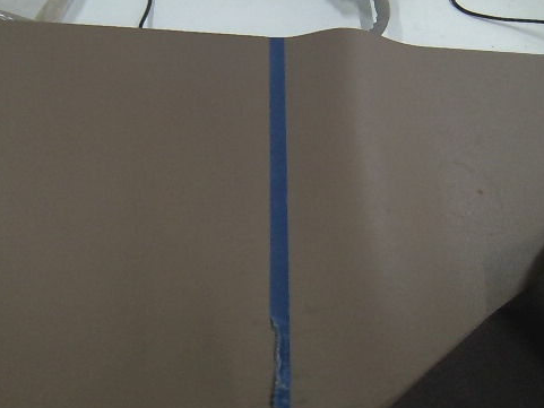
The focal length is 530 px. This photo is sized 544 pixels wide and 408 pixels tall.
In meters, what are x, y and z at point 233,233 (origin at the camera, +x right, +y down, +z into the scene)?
(-0.021, 0.016, 0.287)

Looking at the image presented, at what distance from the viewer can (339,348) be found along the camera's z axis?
26.1 cm

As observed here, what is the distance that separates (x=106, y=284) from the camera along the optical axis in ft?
0.867

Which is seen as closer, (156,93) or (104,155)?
(104,155)

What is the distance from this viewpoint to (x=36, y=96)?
0.319 meters

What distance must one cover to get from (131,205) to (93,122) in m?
0.063

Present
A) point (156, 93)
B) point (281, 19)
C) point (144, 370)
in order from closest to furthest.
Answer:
point (144, 370) < point (156, 93) < point (281, 19)

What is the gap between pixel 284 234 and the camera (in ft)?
0.951

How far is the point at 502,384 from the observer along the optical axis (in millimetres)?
262

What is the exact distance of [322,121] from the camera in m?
0.333

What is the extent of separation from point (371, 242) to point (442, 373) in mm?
77

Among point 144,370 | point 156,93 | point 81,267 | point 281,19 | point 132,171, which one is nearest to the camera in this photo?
point 144,370

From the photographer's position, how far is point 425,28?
540mm

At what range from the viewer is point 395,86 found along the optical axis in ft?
1.163

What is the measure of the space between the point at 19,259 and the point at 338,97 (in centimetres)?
21.3

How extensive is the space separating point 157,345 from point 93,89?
168 mm

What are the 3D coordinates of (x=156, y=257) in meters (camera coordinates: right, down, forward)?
(-0.061, 0.028, 0.275)

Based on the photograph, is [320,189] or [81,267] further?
[320,189]

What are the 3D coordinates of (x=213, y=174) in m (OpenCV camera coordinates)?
(-0.034, -0.017, 0.305)

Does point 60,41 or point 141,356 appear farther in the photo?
point 60,41

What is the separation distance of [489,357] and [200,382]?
0.145 metres

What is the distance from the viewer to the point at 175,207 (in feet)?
0.954

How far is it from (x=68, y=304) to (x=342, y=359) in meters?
0.139
